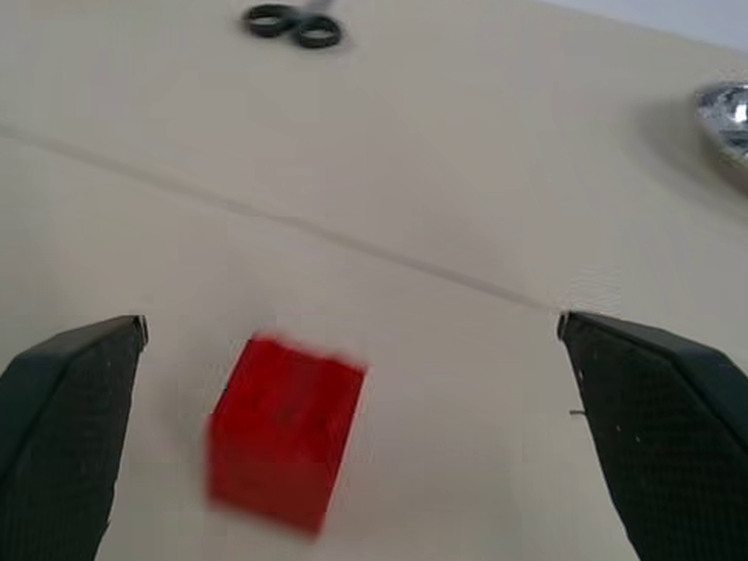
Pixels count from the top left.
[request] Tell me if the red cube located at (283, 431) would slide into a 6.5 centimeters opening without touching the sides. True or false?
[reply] true
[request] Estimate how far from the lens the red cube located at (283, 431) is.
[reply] Its depth is about 5.5 inches.
